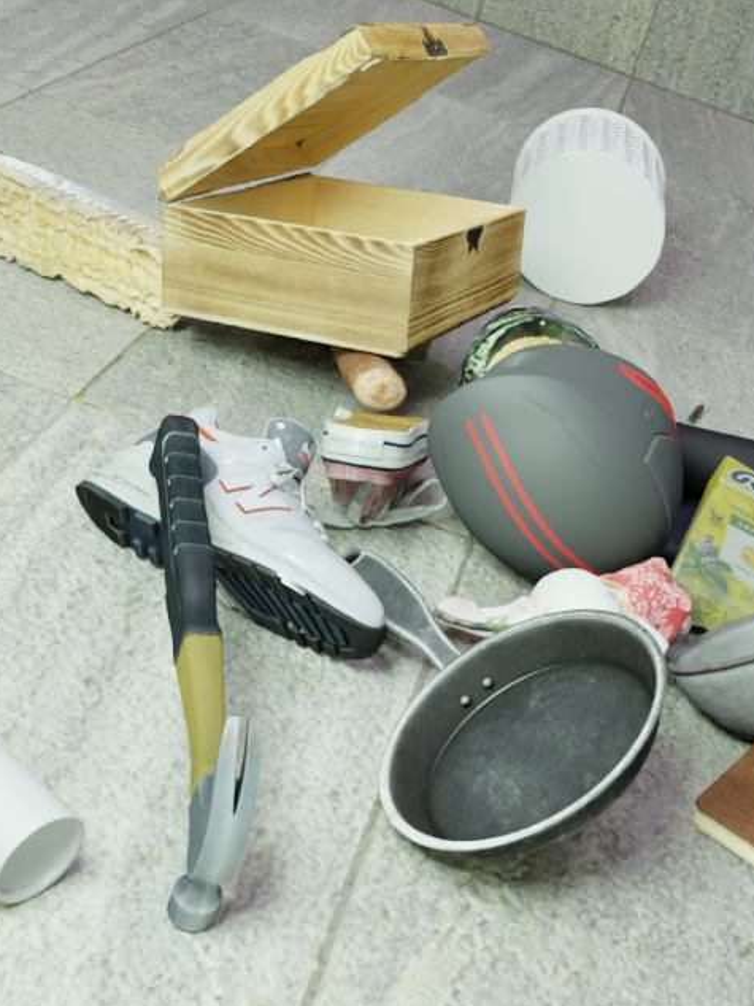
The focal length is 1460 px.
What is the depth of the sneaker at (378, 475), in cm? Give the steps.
Edges: (309, 498), (445, 498)
Real span across the line of sight ≈ 10.6 cm
Span in pixels = 445 - 309 = 136 px
Distance = focal length × real span / span in pixels = 1460 × 10.6 / 136 = 113.8 cm
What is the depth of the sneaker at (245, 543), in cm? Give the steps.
Edges: (91, 472), (384, 641)
Real span across the line of sight ≈ 22.9 cm
Span in pixels = √((384 - 91)² + (641 - 472)²) = 338 px
Distance = focal length × real span / span in pixels = 1460 × 22.9 / 338 = 98.9 cm
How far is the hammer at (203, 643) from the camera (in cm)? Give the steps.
Edges: (193, 420), (213, 926)
Real span across the line of sight ≈ 28.8 cm
Span in pixels = √((213 - 193)² + (926 - 420)²) = 506 px
Distance = focal length × real span / span in pixels = 1460 × 28.8 / 506 = 83.1 cm
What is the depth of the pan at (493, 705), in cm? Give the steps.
Edges: (352, 558), (638, 772)
Real span across the line of sight ≈ 22.9 cm
Span in pixels = √((638 - 352)² + (772 - 558)²) = 357 px
Distance = focal length × real span / span in pixels = 1460 × 22.9 / 357 = 93.7 cm
